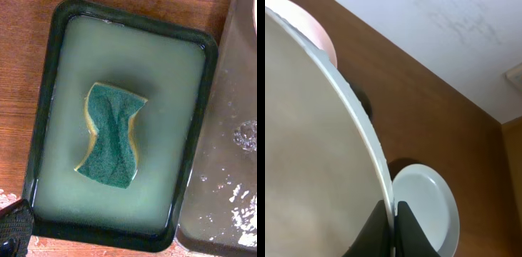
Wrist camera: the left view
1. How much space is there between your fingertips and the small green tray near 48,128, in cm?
About 23.4 cm straight-line.
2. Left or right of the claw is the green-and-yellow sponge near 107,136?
Left for the green-and-yellow sponge near 107,136.
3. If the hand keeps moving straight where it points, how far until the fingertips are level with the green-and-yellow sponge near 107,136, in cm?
That'd be 17.3 cm.
